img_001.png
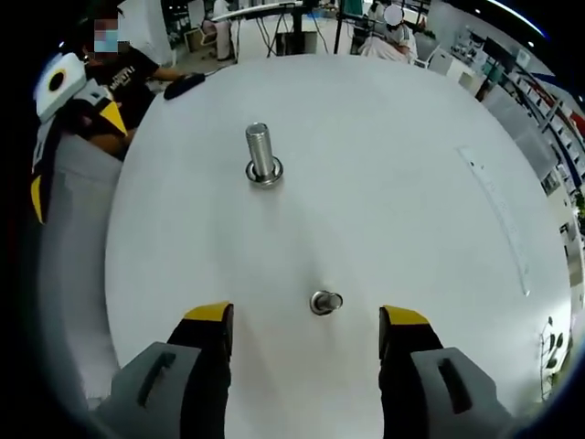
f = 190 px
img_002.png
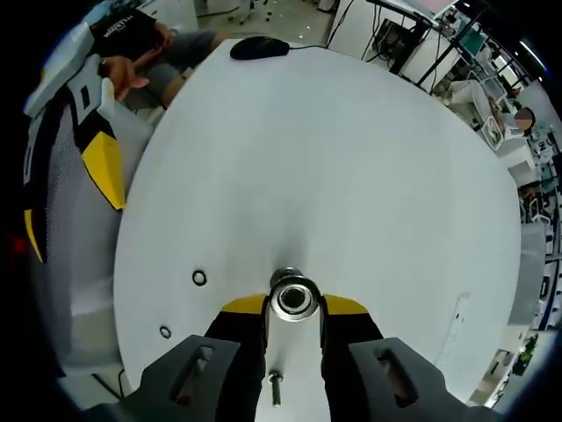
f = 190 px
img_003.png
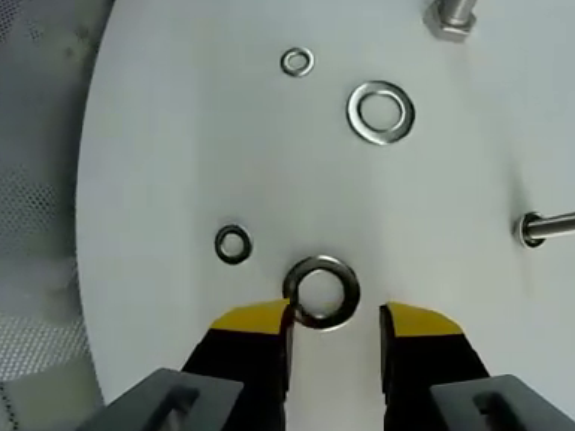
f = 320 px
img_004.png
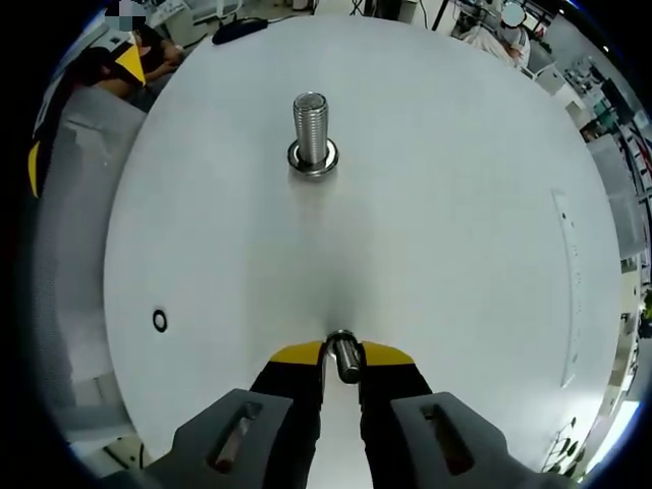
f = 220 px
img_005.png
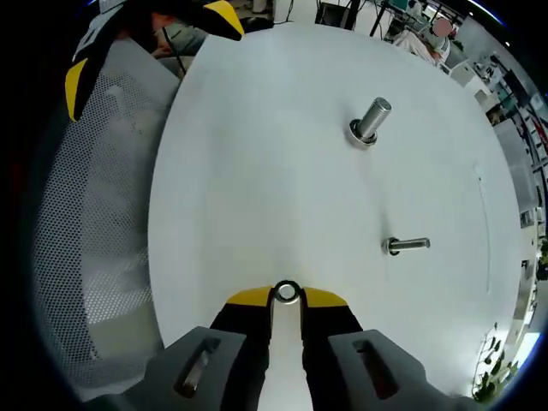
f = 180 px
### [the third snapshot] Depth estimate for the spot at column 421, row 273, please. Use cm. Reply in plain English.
From where the picture was taken, the spot at column 421, row 273 is about 13.7 centimetres away.

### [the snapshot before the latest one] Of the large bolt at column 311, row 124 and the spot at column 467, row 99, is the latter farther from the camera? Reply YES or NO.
YES

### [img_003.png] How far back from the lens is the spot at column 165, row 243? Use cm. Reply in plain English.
The estimated depth of the spot at column 165, row 243 from the camera is 15.5 centimetres.

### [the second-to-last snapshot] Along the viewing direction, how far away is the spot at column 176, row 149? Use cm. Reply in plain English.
From the lens, the spot at column 176, row 149 is about 15.8 centimetres away.

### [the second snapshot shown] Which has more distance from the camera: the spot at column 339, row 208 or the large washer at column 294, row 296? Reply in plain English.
Ranking the large washer at column 294, row 296 and the spot at column 339, row 208 by depth, the farther comes out as the spot at column 339, row 208.

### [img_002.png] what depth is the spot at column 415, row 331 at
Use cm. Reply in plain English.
The spot at column 415, row 331 has a depth from the camera of 18.5 centimetres.

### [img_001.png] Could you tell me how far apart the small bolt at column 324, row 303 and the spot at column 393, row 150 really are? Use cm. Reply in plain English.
The actual distance between the small bolt at column 324, row 303 and the spot at column 393, row 150 is close to 20.0 centimetres.

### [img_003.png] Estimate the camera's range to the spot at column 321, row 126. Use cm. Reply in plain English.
The camera is separated from the spot at column 321, row 126 by 15.1 centimetres.

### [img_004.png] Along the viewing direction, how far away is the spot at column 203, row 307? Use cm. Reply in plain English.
Seen from the camera, the spot at column 203, row 307 lies at a depth of 13.1 centimetres.

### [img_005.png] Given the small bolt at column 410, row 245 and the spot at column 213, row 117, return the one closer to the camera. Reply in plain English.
Between the small bolt at column 410, row 245 and the spot at column 213, row 117, the one that comes first in depth is the small bolt at column 410, row 245.

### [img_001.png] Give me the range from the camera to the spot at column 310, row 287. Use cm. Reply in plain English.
The spot at column 310, row 287 lies at roughly 14.9 centimetres from the camera.

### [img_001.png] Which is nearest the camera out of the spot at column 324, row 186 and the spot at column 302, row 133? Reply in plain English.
Of the spot at column 324, row 186 and the spot at column 302, row 133, nearest the camera position is the spot at column 324, row 186.

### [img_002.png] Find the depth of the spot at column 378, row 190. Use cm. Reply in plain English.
Looking through the camera, the spot at column 378, row 190 is about 21.4 centimetres away.

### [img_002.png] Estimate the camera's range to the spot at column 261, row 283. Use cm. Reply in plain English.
The range from the camera to the spot at column 261, row 283 is 18.7 centimetres.

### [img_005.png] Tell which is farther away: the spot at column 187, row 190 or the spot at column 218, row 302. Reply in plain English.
Ranking the spot at column 187, row 190 and the spot at column 218, row 302 by depth, the farther comes out as the spot at column 187, row 190.

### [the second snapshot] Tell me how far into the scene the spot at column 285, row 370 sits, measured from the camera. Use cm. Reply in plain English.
Relative to the camera, the spot at column 285, row 370 sits at a depth of 16.8 centimetres.

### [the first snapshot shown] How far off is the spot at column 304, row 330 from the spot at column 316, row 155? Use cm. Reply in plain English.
The straight-line distance between the spot at column 316, row 155 and the spot at column 304, row 330 is 17.5 centimetres.

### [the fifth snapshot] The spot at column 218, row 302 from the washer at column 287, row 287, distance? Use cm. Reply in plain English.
distance from the spot at column 218, row 302 to the washer at column 287, row 287 is roughly 7.1 centimetres

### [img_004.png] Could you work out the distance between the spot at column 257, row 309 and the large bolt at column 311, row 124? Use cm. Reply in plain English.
A straight line from the spot at column 257, row 309 to the large bolt at column 311, row 124 would be 11.7 centimetres long.

